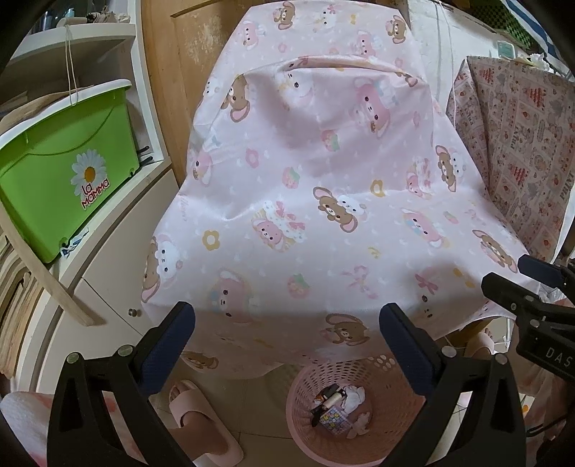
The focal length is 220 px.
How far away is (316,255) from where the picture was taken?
246mm

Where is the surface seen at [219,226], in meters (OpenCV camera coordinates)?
(-0.092, -0.018, 0.297)

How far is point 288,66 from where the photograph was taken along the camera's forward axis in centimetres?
22.5

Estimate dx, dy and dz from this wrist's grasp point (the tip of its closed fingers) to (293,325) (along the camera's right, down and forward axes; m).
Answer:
(0.008, 0.048, 0.072)

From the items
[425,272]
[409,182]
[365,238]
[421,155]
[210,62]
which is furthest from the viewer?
[210,62]

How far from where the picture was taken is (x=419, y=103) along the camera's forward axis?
243 millimetres

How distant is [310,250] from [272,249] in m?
0.044

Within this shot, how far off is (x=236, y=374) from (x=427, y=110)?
1.947ft

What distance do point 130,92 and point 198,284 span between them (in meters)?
0.609

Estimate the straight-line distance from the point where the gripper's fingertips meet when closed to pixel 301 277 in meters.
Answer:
0.095

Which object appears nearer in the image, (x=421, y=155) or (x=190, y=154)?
(x=421, y=155)

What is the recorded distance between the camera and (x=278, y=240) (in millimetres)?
271

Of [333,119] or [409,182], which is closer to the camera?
[333,119]

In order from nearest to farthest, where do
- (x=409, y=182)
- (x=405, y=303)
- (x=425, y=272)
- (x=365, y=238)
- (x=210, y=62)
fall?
1. (x=405, y=303)
2. (x=425, y=272)
3. (x=365, y=238)
4. (x=409, y=182)
5. (x=210, y=62)

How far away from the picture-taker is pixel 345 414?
39.8cm

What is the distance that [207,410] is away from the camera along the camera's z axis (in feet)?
1.312

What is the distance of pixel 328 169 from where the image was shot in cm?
31.1

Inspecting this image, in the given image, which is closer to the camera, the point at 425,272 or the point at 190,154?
the point at 425,272

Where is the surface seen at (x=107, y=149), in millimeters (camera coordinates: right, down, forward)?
(-419, -211, 361)

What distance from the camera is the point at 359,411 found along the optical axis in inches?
15.78

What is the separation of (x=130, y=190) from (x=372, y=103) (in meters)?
0.520

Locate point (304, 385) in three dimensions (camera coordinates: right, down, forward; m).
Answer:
(0.034, 0.272, 0.348)

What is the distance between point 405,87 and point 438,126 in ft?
0.438

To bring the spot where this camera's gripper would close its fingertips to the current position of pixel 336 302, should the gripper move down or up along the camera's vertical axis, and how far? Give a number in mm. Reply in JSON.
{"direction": "down", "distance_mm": 24}

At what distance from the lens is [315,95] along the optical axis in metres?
0.248

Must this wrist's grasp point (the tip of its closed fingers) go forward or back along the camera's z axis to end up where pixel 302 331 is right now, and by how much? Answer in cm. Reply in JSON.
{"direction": "forward", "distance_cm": 7.7}

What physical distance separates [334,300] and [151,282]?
0.211m
